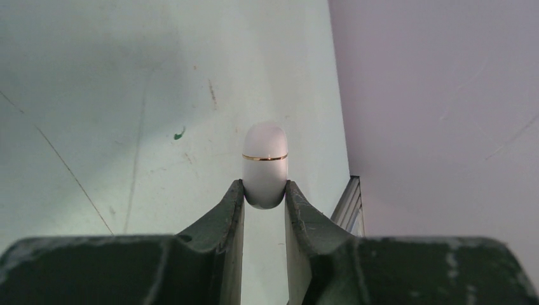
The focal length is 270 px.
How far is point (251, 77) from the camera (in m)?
0.261
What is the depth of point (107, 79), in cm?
14.6
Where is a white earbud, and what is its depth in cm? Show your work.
Position in the image: (264, 146)
Edge pixels: (265, 122), (265, 208)
Size in pixels = 208 - 122 = 86 px
Actual size ≈ 4.2 cm
Depth = focal length * actual size / size in pixels = 270 * 4.2 / 86 = 13.2 cm
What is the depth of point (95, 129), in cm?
14.1
